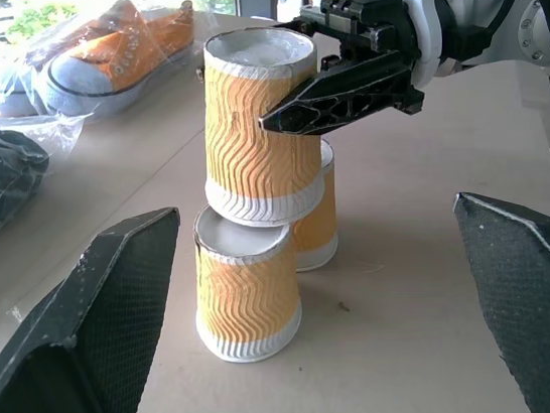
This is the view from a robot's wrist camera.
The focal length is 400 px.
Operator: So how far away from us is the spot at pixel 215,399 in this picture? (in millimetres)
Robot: approx. 225 millimeters
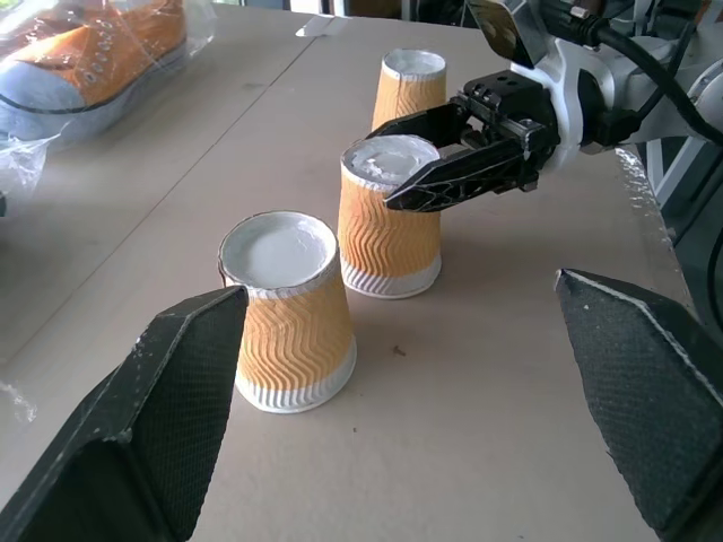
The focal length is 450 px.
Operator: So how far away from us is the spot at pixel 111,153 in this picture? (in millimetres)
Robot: approx. 399 millimeters
